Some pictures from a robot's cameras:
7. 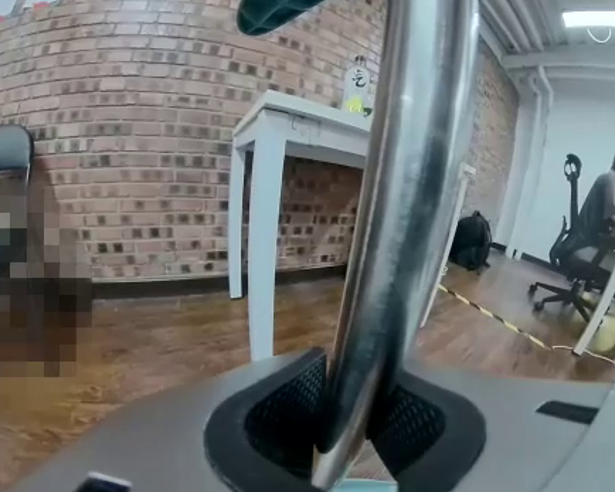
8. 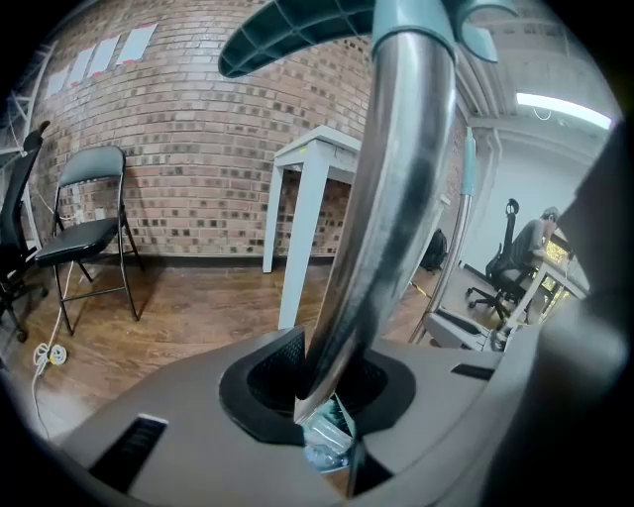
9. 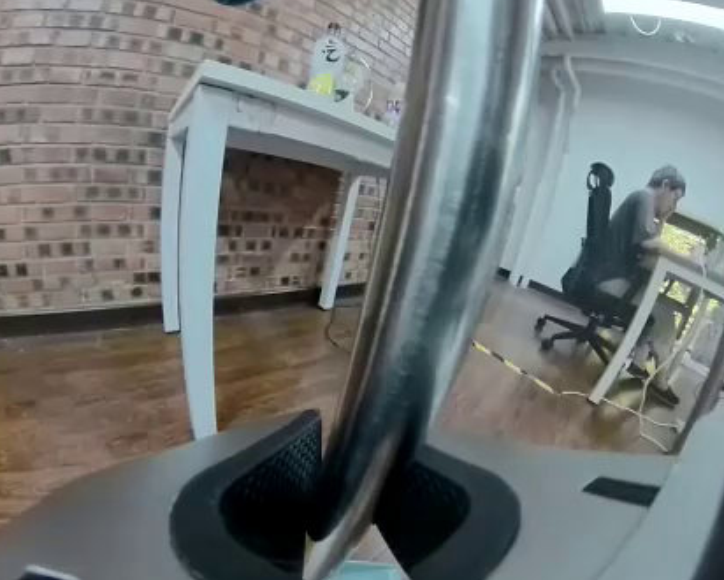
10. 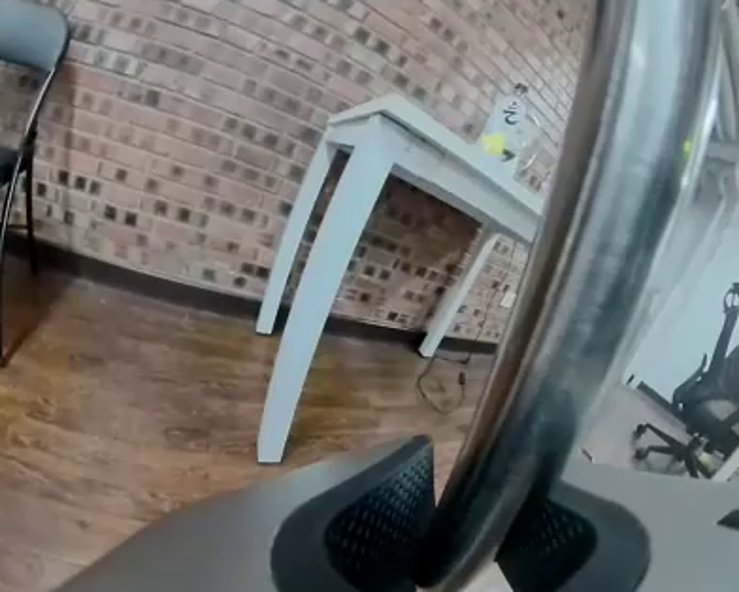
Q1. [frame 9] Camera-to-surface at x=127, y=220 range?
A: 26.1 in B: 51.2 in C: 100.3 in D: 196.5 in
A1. A

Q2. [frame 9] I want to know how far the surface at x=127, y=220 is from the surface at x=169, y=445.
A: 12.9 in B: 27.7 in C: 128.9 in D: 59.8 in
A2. B

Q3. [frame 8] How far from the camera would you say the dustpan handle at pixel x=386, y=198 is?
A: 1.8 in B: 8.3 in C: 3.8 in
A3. A

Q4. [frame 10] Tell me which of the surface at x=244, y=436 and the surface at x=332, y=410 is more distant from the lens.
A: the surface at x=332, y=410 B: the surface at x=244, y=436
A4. A

